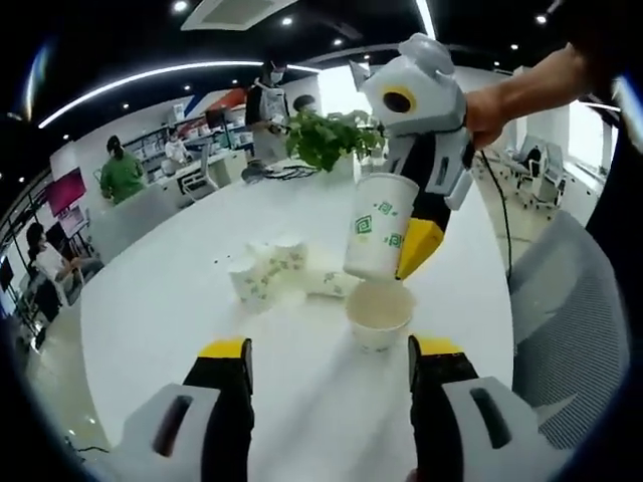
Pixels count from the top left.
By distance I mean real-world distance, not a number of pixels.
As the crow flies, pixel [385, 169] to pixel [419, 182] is 3.5cm.
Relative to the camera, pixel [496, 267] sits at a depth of 32.8cm.
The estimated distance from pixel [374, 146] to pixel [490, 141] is 65.4cm.
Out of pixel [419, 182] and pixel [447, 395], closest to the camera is pixel [447, 395].
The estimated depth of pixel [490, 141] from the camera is 16.4cm.
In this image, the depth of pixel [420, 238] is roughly 14.2cm.
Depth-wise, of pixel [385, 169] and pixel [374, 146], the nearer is pixel [385, 169].
